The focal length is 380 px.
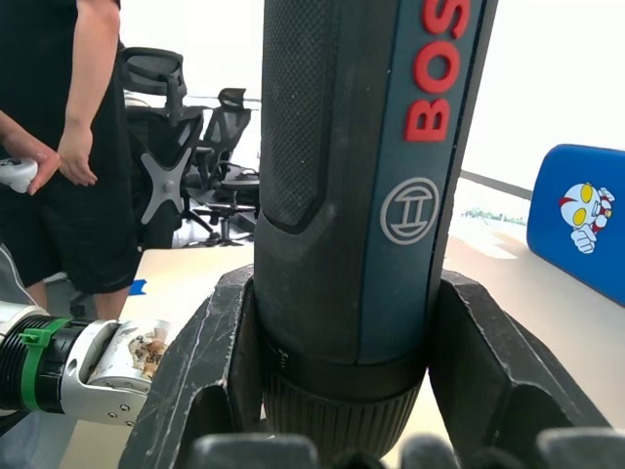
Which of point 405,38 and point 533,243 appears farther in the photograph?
point 533,243

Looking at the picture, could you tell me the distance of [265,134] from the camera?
0.209ft

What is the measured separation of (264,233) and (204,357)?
0.023 meters

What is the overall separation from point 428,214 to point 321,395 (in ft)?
0.126

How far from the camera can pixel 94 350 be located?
223 millimetres

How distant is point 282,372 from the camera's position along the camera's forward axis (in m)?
0.073

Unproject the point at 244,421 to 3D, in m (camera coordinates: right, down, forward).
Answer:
(-0.011, 0.030, 0.060)

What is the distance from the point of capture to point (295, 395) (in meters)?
0.073

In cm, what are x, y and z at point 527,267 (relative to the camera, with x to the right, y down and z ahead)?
(33.3, 5.8, 59.4)

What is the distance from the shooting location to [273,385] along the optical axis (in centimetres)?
7.7

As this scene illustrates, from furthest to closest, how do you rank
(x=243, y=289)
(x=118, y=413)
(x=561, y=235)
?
(x=561, y=235) → (x=118, y=413) → (x=243, y=289)

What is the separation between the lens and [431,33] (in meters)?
0.054

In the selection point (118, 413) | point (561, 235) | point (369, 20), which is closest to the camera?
point (369, 20)

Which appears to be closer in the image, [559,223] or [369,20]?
[369,20]

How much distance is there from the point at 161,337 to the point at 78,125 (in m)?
0.772

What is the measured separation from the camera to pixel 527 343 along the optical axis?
0.061 metres

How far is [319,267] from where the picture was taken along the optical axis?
62mm

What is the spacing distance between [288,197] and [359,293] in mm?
19

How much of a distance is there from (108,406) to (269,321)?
193 millimetres

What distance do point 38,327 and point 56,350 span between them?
0.023 meters

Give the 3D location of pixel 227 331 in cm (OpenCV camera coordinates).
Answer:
(-1.4, 1.7, 6.3)

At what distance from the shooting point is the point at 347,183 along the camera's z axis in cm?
5.7

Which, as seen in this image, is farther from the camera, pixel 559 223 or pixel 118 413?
pixel 559 223
